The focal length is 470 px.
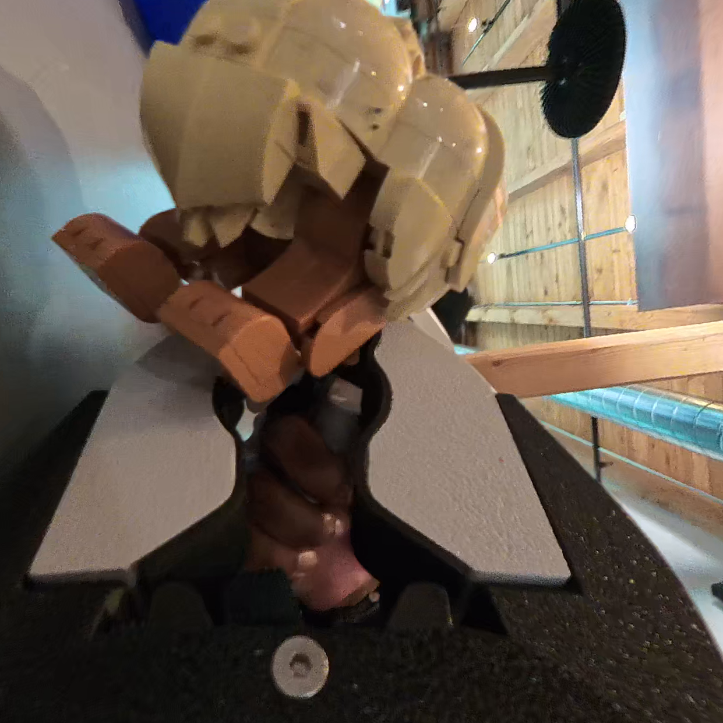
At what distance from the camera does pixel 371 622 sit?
24.8 cm

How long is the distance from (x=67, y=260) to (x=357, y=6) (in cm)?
8.8

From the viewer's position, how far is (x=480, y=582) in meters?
0.065

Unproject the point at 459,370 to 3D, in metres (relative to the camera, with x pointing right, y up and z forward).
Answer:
(0.020, -0.002, 0.102)

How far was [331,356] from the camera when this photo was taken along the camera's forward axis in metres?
0.092

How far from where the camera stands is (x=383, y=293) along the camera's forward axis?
9.3 centimetres

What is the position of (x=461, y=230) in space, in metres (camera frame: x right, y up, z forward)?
(0.018, 0.025, 0.090)

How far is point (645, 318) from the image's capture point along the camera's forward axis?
3283mm

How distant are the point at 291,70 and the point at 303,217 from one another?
25mm

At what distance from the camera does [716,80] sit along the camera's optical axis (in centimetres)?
210.7

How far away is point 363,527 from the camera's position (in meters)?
0.073

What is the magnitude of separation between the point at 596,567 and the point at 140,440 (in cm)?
7.1

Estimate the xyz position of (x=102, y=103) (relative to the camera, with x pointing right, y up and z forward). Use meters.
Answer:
(-0.090, 0.089, 0.148)

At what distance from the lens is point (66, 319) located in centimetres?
10.7

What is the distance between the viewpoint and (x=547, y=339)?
4.795m
